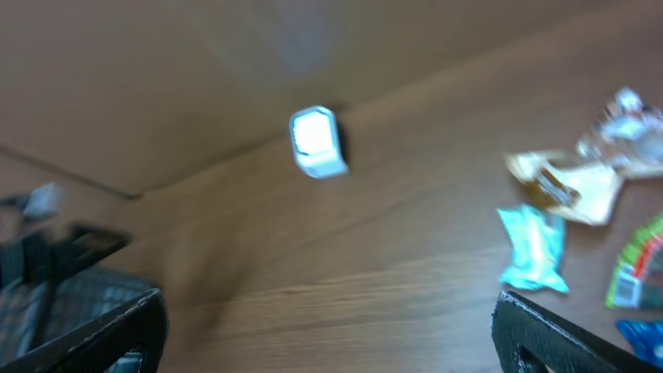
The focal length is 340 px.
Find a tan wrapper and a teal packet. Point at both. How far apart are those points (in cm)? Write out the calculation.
Tan wrapper: at (574, 191), depth: about 43.2 cm
Teal packet: at (535, 227), depth: about 46.4 cm
Difference across the image: about 6.0 cm
Depth difference = 46.4 - 43.2 = 3.2 cm
Total distance = sqrt(difference across the image^2 + depth difference^2) = sqrt(6.0^2 + 3.2^2) = 6.8 cm
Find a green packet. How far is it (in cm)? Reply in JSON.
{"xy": [636, 283], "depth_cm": 39.3}
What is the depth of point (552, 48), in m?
0.590
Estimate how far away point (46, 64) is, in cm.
63.7
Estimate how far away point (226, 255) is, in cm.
79.3
